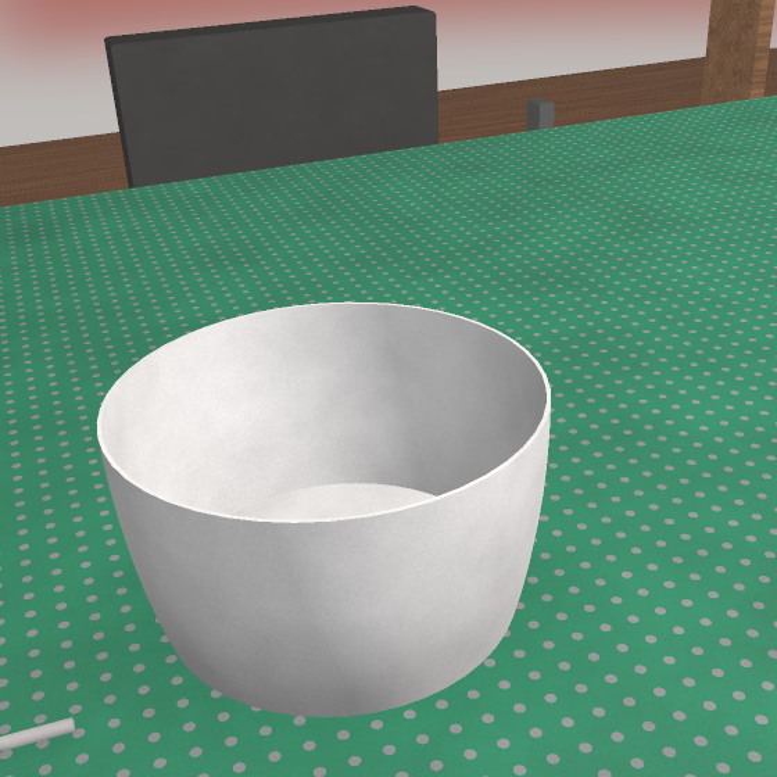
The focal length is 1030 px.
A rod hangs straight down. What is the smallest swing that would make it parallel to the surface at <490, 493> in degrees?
1
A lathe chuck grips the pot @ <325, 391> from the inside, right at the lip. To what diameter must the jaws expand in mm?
123
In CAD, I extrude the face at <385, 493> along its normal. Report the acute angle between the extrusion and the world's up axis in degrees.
0
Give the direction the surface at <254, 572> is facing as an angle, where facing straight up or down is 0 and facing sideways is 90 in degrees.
88
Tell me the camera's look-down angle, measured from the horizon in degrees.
28
